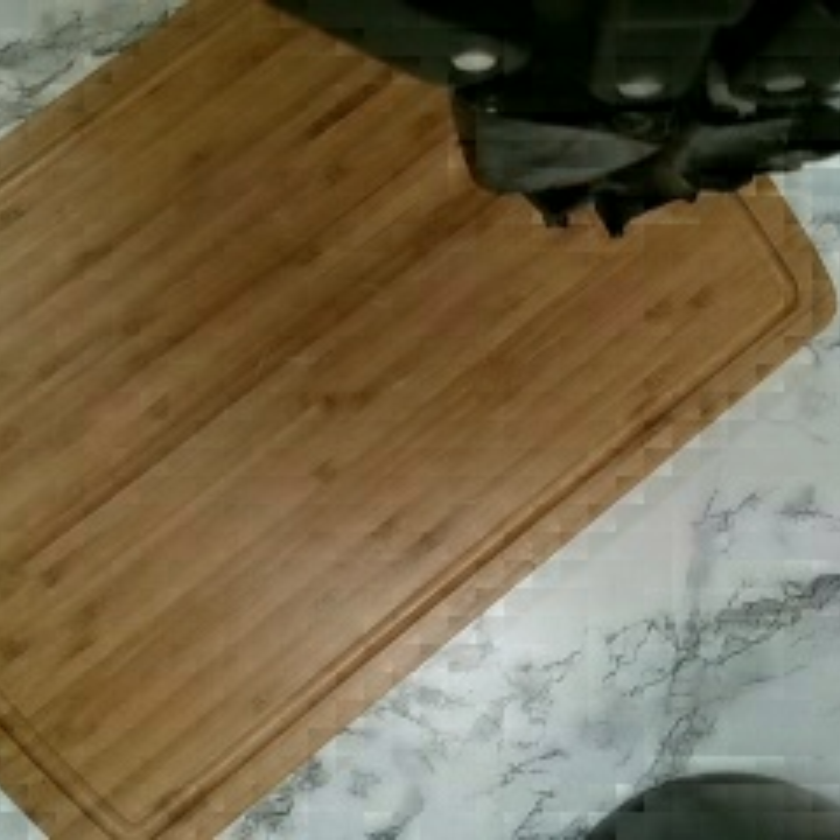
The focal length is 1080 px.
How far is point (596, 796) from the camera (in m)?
0.449
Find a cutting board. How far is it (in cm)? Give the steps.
Position in the image: (250, 456)
Opposite edges: (64, 98), (485, 608)
Size in the image = √((485 − 64)² + (608 − 98)²) = 661 px
Physical size ≈ 29.2 cm
Distance = focal length × physical size ÷ size in the image = 1080 × 29.2 ÷ 661 = 47.7 cm
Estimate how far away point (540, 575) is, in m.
0.466
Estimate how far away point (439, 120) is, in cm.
48.5
